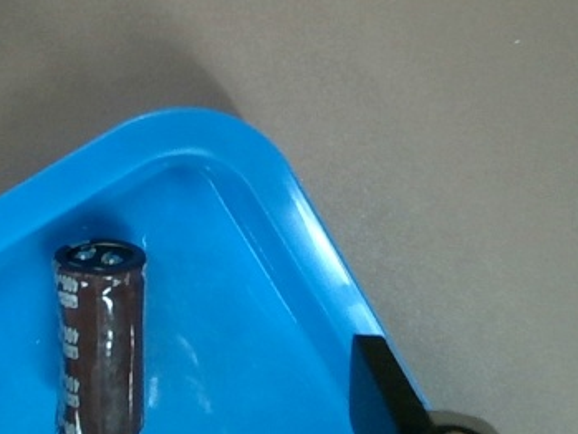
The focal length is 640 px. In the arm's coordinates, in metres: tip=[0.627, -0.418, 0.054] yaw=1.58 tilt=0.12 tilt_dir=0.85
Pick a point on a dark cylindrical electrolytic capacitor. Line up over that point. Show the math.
Dark cylindrical electrolytic capacitor: pixel (100, 275)
Spot straight below the gripper: (156, 278)
Gap right in the image ≈ -0.017 m
Gap up in the image ≈ 0.015 m
Image right, in the arm's axes = (cos(yaw), sin(yaw)) = (cos(1.58), sin(1.58)) = (-0.009, 1.000)
Image up, in the arm's axes = (-sin(yaw), cos(yaw)) = (-1.000, -0.009)
Move = gap right · image right + gap up · image up = -0.017 · (-0.009, 1.000) + 0.015 · (-1.000, -0.009) = (-0.015, -0.017) m
Target = tip + move = (0.627, -0.418) + (-0.015, -0.017) = (0.612, -0.435) m
Length of the move = √((-0.015)² + (-0.017)²) = 0.023 m
Lined up to begin with (within 0.02 m)? 0.023 ≥ 0.02, so no
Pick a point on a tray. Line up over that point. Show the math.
Tray: pixel (257, 308)
Spot straight below the gripper: (156, 278)
Gap right in the image ≈ 0.035 m
Gap up in the image ≈ -0.013 m
Image right, in the arm's axes = (cos(yaw), sin(yaw)) = (cos(1.58), sin(1.58)) = (-0.009, 1.000)
Image up, in the arm's axes = (-sin(yaw), cos(yaw)) = (-1.000, -0.009)
Move = gap right · image right + gap up · image up = 0.035 · (-0.009, 1.000) + (-0.013) · (-1.000, -0.009) = (0.013, 0.035) m
Target = tip + move = (0.627, -0.418) + (0.013, 0.035) = (0.640, -0.383) m
Length of the move = √(0.013² + 0.035²) = 0.037 m
Lined up to begin with (within 0.02 m)? 0.037 ≥ 0.02, so no
